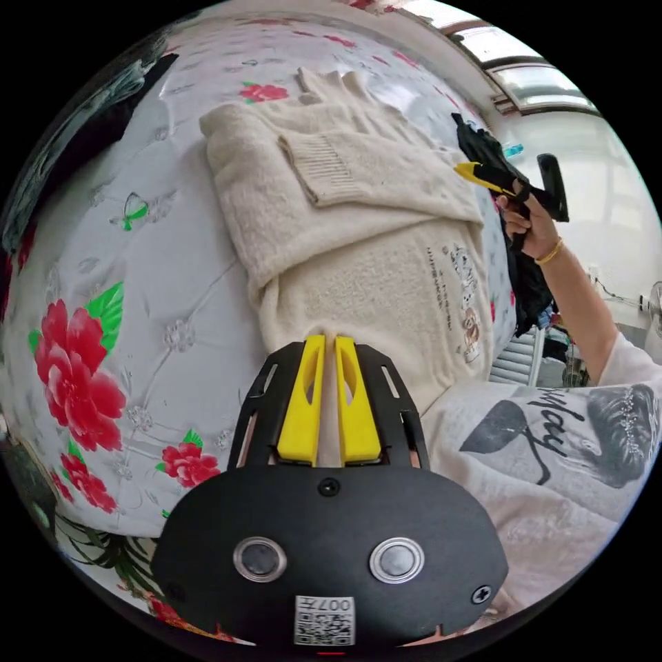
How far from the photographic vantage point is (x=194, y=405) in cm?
17.5

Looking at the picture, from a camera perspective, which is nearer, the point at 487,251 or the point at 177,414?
the point at 177,414

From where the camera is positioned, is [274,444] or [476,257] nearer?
[274,444]

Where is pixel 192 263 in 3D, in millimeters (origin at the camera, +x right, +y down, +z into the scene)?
(-145, -74, 157)

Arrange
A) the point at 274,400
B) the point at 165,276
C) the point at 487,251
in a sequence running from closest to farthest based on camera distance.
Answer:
the point at 274,400 < the point at 165,276 < the point at 487,251

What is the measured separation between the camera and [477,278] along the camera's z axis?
355 millimetres

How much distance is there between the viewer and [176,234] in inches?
5.64

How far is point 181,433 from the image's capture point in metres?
0.17

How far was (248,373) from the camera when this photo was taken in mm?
200

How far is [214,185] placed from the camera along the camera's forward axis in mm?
149

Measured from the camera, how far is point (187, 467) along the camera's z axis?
0.564 ft

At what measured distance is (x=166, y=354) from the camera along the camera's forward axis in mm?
156

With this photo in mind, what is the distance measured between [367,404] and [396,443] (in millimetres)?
21

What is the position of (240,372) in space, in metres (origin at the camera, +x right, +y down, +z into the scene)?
(-0.103, 0.038, 0.196)

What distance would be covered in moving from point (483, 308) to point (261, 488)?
20.24 inches

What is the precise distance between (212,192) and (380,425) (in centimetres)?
25.7

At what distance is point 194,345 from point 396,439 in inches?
7.92

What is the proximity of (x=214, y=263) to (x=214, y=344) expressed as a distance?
8.4 centimetres

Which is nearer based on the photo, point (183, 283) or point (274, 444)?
point (274, 444)

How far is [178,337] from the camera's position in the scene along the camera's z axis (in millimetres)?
161

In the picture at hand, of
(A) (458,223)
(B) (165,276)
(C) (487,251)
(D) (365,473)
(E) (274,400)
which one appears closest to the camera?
(D) (365,473)

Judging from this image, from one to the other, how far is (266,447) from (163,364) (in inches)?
7.19

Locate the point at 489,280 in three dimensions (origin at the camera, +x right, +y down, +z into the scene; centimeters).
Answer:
(43.2, -15.8, 42.3)
